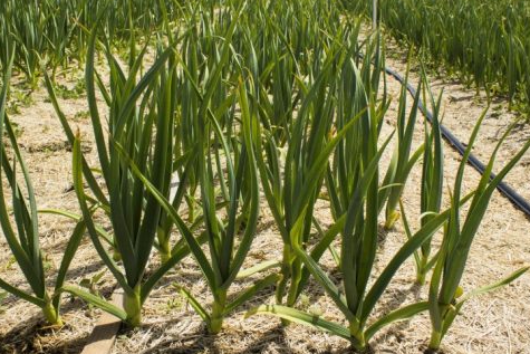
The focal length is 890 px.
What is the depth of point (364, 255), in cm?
147.7
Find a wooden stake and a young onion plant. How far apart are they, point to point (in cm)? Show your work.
Wooden stake: at (98, 344), depth ≈ 156.8 cm
Young onion plant: at (118, 165), depth ≈ 147.4 cm
Gap across the image ≈ 32.2 cm
Depth gap = 156.8 - 147.4 = 9.4 cm
Straight-line distance = sqrt(gap across the image^2 + depth gap^2) = sqrt(32.2^2 + 9.4^2) = 33.5 cm
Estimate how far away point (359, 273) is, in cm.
148.4
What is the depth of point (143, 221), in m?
1.53
